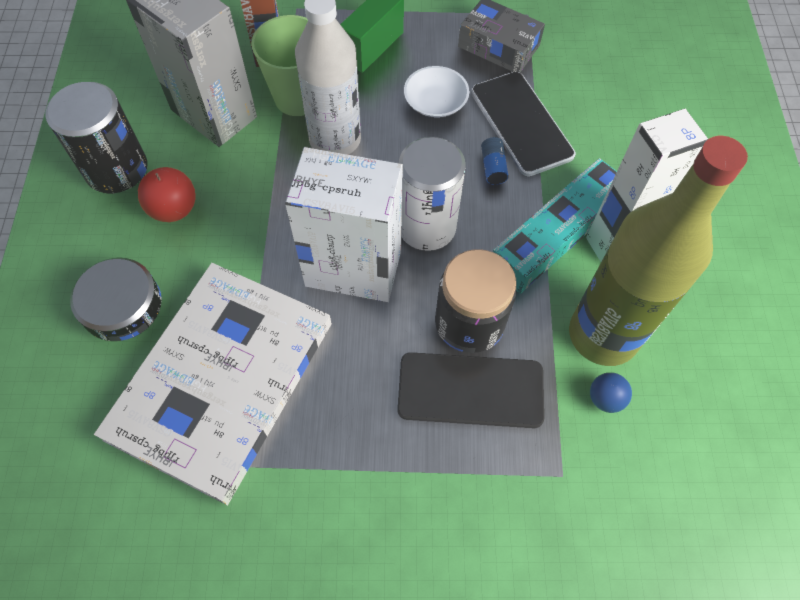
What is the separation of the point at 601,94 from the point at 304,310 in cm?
47.6

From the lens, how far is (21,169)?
1.678 meters

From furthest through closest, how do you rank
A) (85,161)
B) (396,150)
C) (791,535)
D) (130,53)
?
(130,53)
(396,150)
(85,161)
(791,535)

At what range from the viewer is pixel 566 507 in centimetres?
66.5

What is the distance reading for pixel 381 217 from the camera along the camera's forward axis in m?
0.616

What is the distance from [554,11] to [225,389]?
67.0 centimetres

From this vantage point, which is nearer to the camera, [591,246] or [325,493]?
[325,493]

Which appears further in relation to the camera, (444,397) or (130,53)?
(130,53)

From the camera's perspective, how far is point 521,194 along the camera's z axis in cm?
82.3

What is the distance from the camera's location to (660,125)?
0.623m

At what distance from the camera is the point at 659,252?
1.803 feet

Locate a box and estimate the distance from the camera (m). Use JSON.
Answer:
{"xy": [197, 63], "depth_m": 0.736}

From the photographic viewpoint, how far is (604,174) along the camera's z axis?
2.590 feet

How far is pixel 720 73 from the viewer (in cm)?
91.1

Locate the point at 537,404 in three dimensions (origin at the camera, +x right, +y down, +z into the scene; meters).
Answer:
(0.137, 0.104, 0.701)

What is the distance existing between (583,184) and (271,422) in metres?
0.423

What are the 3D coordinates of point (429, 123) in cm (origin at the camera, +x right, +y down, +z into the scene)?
(3.6, -21.8, 86.9)

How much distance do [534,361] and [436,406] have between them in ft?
0.369
